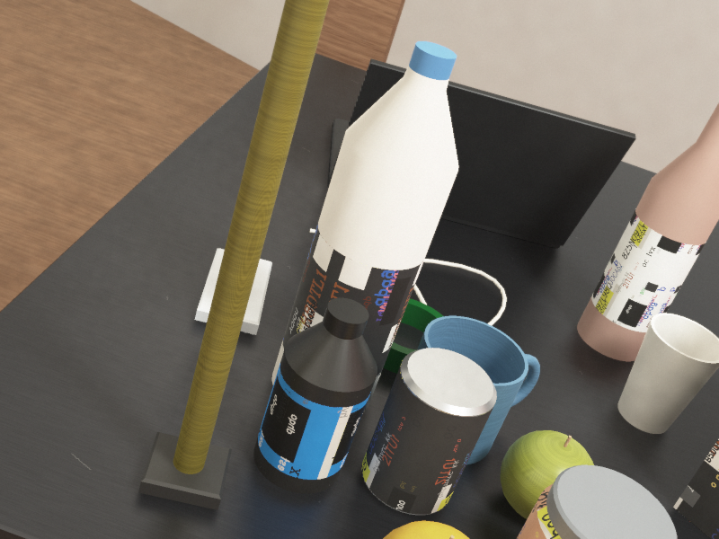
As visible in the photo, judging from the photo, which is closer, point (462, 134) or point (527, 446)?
point (527, 446)

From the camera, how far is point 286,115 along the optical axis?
0.493m

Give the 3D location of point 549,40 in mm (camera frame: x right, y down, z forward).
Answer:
(671, -807, 3166)

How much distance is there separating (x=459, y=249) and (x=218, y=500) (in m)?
0.529

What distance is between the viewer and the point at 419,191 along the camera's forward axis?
0.634 m

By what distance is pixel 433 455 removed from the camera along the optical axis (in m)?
0.645

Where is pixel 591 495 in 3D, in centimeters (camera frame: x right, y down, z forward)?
(14.8, 14.4, 57.1)

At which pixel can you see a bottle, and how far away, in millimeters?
(383, 205), 638 millimeters

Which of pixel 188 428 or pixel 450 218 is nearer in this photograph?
pixel 188 428

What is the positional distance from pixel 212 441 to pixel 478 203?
529mm

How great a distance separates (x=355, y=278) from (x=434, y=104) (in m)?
0.141

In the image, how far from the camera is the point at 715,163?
2.820ft

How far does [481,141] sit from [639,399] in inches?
13.53

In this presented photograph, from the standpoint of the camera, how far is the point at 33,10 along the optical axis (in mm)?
3741

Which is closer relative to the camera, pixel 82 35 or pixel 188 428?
pixel 188 428

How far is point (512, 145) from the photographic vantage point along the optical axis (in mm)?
1023

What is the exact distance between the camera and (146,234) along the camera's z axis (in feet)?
2.965

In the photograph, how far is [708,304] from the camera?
1.135 meters

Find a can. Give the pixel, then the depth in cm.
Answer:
(428, 430), 63.5 cm
